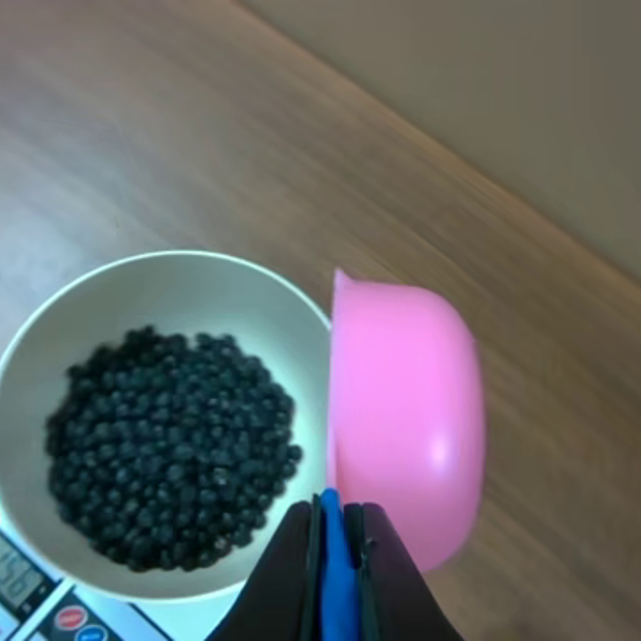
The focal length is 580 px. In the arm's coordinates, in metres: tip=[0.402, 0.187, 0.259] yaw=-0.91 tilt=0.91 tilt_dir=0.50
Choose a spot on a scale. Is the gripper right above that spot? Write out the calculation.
Scale: pixel (6, 597)
Spot straight below the gripper: (243, 587)
Error right in the picture ≈ -0.123 m
Error up in the picture ≈ -0.007 m
Picture right, in the arm's axes = (cos(yaw), sin(yaw)) = (cos(-0.91), sin(-0.91)) = (0.614, -0.790)
Picture up, in the arm's axes = (-sin(yaw), cos(yaw)) = (0.790, 0.614)
Move = error right · picture right + error up · picture up = -0.123 · (0.614, -0.790) + (-0.007) · (0.790, 0.614) = (-0.081, 0.093) m
Goal = tip + move = (0.402, 0.187) + (-0.081, 0.093) = (0.321, 0.280) m
Distance to move = √((-0.081)² + 0.093²) = 0.123 m
Lined up (within 0.02 m)? 0.123 ≥ 0.02, so no
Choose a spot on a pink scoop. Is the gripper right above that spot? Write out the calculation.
Pink scoop: pixel (405, 392)
Spot straight below the gripper: (243, 587)
Error right in the picture ≈ 0.018 m
Error up in the picture ≈ 0.031 m
Picture right, in the arm's axes = (cos(yaw), sin(yaw)) = (cos(-0.91), sin(-0.91)) = (0.614, -0.790)
Picture up, in the arm's axes = (-sin(yaw), cos(yaw)) = (0.790, 0.614)
Move = error right · picture right + error up · picture up = 0.018 · (0.614, -0.790) + 0.031 · (0.790, 0.614) = (0.036, 0.005) m
Goal = tip + move = (0.402, 0.187) + (0.036, 0.005) = (0.438, 0.192) m
Distance to move = √(0.036² + 0.005²) = 0.036 m
Lined up (within 0.02 m)? 0.036 ≥ 0.02, so no
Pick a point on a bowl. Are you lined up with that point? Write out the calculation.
Bowl: pixel (194, 292)
Spot straight below the gripper: (243, 587)
Error right in the picture ≈ -0.043 m
Error up in the picture ≈ 0.149 m
Picture right, in the arm's axes = (cos(yaw), sin(yaw)) = (cos(-0.91), sin(-0.91)) = (0.614, -0.790)
Picture up, in the arm's axes = (-sin(yaw), cos(yaw)) = (0.790, 0.614)
Move = error right · picture right + error up · picture up = -0.043 · (0.614, -0.790) + 0.149 · (0.790, 0.614) = (0.091, 0.125) m
Goal = tip + move = (0.402, 0.187) + (0.091, 0.125) = (0.493, 0.312) m
Distance to move = √(0.091² + 0.125²) = 0.155 m
Lined up (within 0.02 m)? 0.155 ≥ 0.02, so no
